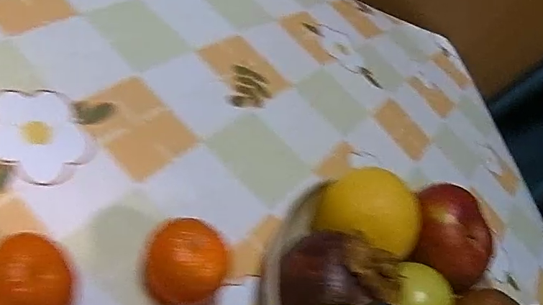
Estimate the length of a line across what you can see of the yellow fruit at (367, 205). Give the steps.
Physical size ≈ 5.5 cm
Edges: (323, 189), (421, 225)
Apparent size = √((421 - 323)² + (225 - 189)²) = 104 px
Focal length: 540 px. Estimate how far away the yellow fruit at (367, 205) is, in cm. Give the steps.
Distance = focal length × physical size / apparent size = 540 × 5.5 / 104 = 28.6 cm
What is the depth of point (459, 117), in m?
0.54
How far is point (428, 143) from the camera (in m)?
0.46
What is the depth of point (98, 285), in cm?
20.3
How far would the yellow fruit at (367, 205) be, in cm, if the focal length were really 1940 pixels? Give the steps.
Distance = focal length × physical size / apparent size = 1940 × 5.5 / 104 = 102.6 cm
